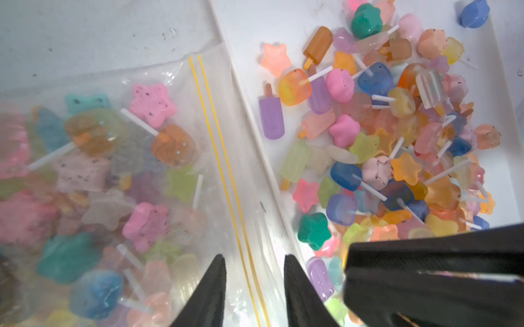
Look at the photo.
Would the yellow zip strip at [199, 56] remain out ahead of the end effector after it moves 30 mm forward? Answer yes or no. Yes.
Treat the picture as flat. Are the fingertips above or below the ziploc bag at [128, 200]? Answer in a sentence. The fingertips appear below the ziploc bag at [128, 200] in the picture.
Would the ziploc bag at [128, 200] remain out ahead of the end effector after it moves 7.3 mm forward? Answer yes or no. Yes.
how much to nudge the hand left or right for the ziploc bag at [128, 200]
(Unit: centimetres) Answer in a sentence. The lateral move that lines the hand up with the ziploc bag at [128, 200] is 7.1 cm to the left.
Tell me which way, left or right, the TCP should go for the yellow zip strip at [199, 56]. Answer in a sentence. Horizontally, the yellow zip strip at [199, 56] is offset from the gripper to the left.
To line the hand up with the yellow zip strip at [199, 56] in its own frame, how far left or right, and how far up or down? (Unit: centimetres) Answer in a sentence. Aligning the claw with the yellow zip strip at [199, 56] in the gripper's own frame takes 3.9 cm to the left and 9.1 cm up.
